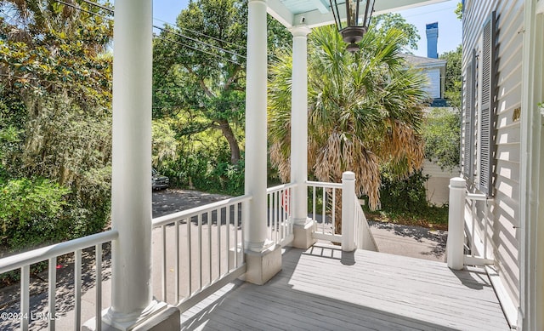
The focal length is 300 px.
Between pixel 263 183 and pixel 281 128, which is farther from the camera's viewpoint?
pixel 281 128

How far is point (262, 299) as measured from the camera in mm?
2734

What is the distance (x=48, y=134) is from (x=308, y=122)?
523 cm

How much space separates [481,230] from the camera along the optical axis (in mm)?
3996

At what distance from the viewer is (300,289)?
2.93 meters

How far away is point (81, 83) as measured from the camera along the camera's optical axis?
6.07m

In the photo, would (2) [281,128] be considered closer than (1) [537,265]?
No

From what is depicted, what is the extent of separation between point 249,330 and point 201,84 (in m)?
12.4

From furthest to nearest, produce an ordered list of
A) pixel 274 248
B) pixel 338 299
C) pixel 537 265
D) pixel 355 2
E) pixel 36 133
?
pixel 36 133
pixel 274 248
pixel 338 299
pixel 355 2
pixel 537 265

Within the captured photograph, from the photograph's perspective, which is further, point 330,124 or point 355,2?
point 330,124

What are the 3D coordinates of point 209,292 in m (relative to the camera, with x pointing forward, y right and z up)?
(2.59, -0.53, -1.08)

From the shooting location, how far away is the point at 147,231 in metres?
1.82

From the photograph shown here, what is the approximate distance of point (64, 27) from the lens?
22.5 feet

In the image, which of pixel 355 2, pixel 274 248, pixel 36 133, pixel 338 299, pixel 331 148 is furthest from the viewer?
pixel 36 133

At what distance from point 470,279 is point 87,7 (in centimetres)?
862

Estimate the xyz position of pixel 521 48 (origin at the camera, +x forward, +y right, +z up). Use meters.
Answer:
(2.28, 1.87, 0.87)

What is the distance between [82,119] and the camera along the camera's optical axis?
6.62 m

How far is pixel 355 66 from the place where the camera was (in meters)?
5.29

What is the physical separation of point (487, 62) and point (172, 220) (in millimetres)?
3727

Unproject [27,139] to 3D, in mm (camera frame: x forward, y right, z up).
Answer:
(5938, -4772, 498)

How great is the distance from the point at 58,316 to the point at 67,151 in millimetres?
3194

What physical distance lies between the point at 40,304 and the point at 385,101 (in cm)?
689

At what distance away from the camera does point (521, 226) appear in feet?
6.30
